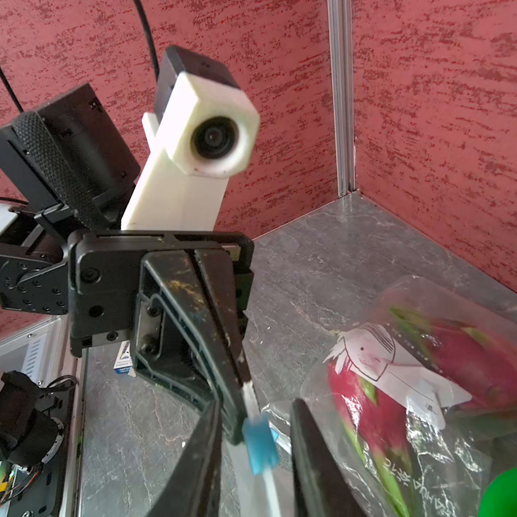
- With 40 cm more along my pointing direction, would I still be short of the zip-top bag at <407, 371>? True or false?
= False.
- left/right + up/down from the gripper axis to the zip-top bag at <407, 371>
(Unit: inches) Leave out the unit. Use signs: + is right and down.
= [7, 7]
